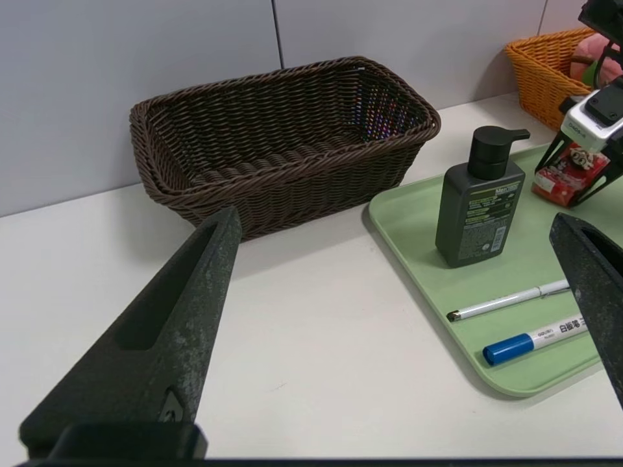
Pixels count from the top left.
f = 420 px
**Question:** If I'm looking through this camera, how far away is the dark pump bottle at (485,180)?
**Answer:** Around 34.8 cm

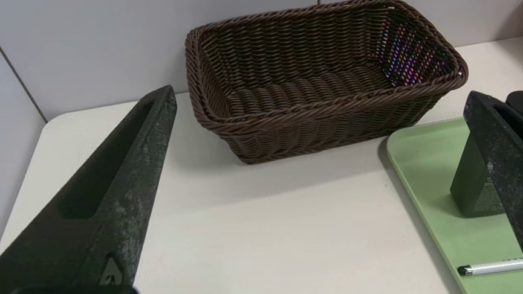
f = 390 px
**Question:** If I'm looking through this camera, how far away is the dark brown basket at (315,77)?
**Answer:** Around 56.6 cm

